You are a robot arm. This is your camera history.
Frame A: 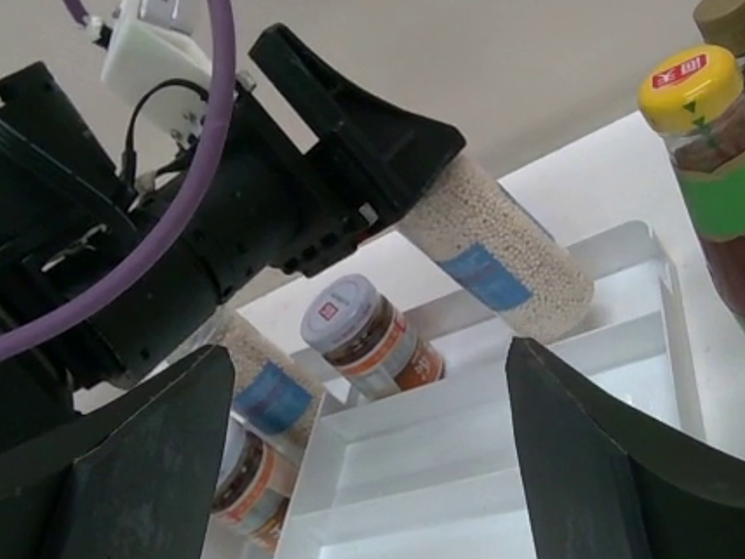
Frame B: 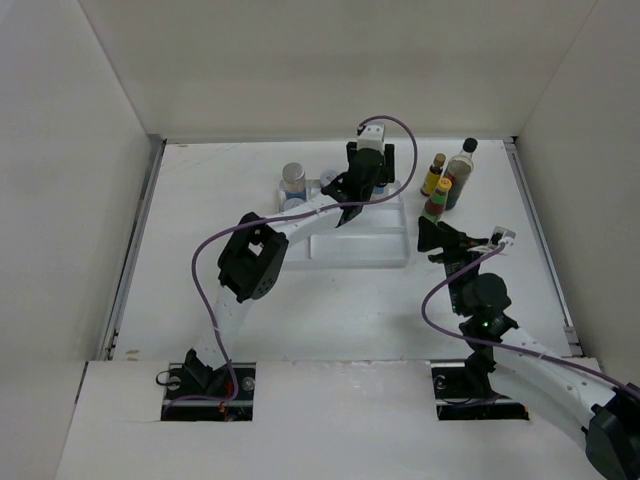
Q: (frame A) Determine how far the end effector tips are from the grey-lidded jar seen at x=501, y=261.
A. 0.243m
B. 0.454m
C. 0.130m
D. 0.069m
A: A
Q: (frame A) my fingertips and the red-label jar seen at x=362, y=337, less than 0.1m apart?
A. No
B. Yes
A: A
